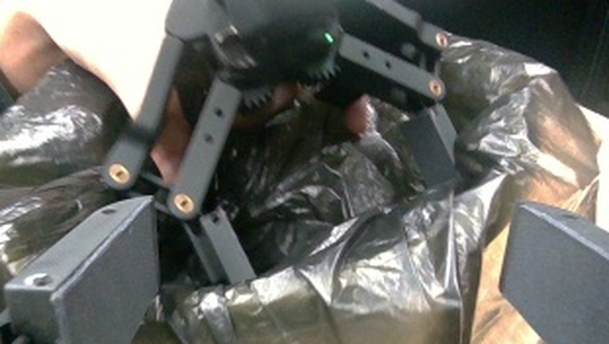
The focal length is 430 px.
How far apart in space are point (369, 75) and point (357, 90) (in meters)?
0.010

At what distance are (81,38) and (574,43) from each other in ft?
5.382

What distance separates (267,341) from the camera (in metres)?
0.103

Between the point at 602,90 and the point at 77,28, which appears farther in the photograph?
the point at 602,90

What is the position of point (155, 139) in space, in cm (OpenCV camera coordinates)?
(-5.0, -1.1, 14.2)

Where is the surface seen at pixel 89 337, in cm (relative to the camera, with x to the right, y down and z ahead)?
(-3.4, 2.6, 6.6)

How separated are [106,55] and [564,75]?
1.683 metres

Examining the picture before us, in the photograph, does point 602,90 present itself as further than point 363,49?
Yes

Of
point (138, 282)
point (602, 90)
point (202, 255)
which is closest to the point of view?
point (138, 282)

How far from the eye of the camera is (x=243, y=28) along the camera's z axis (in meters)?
0.147

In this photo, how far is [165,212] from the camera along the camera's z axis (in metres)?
0.147

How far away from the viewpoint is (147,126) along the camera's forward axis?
0.140 m

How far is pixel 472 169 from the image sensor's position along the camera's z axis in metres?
0.167

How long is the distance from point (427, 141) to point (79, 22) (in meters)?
0.159

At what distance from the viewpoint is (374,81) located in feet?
0.568

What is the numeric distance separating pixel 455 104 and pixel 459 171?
0.135 ft

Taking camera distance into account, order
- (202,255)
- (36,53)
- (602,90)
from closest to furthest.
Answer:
(202,255) → (36,53) → (602,90)

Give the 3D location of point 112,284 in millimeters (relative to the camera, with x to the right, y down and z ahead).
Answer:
(-34, 20, 74)

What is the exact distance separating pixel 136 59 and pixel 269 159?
6.9 cm

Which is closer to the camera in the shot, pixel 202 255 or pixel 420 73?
pixel 202 255

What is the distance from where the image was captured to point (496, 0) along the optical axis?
132.8cm

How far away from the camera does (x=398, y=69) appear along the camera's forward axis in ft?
0.570

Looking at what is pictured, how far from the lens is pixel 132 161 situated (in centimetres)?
14.2
